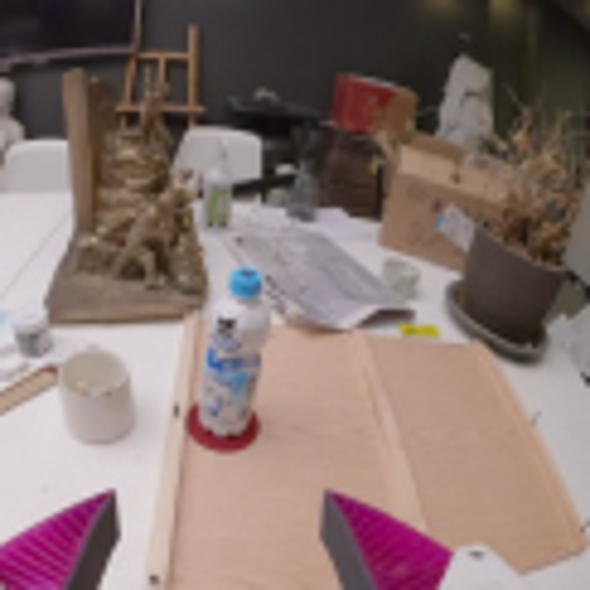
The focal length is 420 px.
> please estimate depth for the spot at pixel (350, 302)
80.0 cm
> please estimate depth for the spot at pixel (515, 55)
270.8 cm
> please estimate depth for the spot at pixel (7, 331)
55.6 cm
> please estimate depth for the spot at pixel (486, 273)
77.0 cm
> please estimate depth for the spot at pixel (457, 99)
219.2 cm
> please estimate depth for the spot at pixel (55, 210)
100.0 cm
